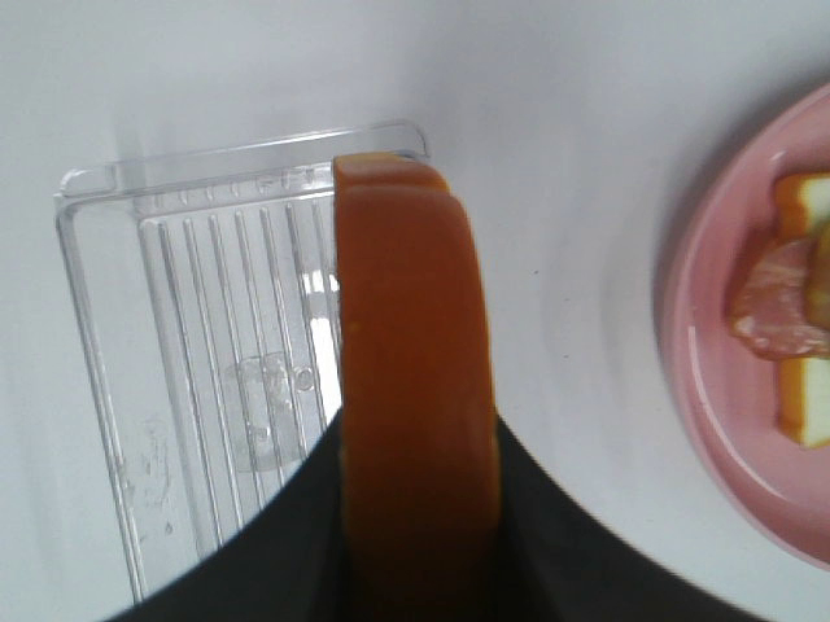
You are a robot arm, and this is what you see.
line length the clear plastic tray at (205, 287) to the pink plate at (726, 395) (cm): 23.3
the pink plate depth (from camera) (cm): 28.0
